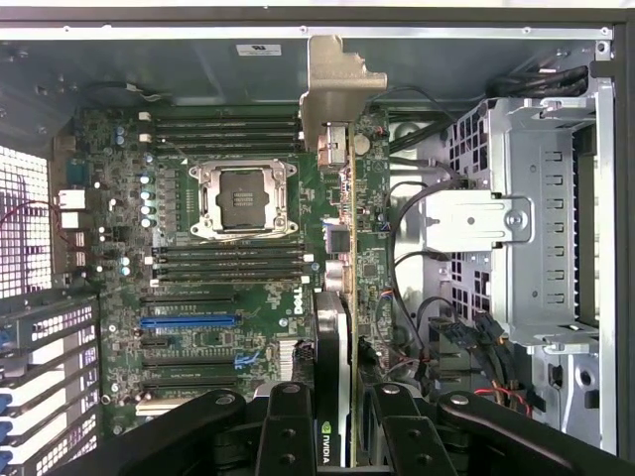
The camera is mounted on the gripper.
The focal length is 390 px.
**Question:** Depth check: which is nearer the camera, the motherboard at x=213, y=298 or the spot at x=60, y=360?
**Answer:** spot at x=60, y=360

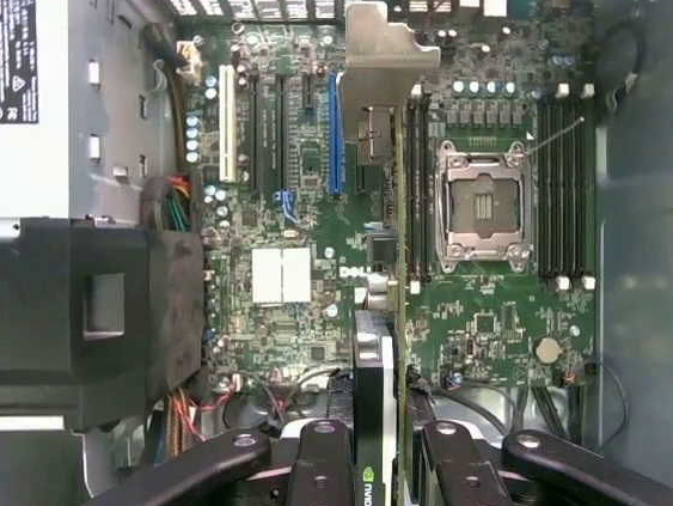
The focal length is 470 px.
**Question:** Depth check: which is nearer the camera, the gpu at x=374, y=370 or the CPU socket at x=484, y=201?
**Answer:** gpu

